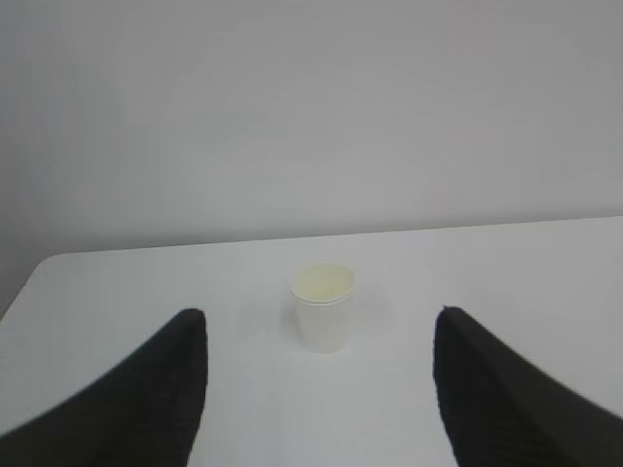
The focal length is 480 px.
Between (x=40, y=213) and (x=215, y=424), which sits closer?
(x=215, y=424)

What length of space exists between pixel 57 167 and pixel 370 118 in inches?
17.85

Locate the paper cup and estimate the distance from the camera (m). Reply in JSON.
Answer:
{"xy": [323, 305], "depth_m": 0.496}

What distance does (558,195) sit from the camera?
30.26 inches

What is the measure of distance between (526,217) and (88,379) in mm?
674

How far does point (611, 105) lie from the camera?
686 millimetres

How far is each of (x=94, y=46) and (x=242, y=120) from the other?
0.202 metres

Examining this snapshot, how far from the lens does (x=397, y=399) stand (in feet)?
1.603

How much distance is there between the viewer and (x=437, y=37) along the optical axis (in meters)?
0.621

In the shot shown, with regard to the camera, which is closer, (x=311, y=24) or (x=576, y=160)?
(x=311, y=24)

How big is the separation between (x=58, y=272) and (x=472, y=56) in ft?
2.111

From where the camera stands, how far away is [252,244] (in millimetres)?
731

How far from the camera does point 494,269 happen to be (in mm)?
664

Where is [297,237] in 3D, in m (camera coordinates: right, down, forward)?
(-0.023, 0.033, 0.786)

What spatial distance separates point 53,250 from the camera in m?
0.775

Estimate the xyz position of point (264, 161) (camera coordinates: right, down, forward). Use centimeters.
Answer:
(-7.0, -8.4, 70.5)

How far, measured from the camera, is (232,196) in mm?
736

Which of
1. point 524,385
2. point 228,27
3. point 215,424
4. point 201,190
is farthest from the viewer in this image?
point 201,190
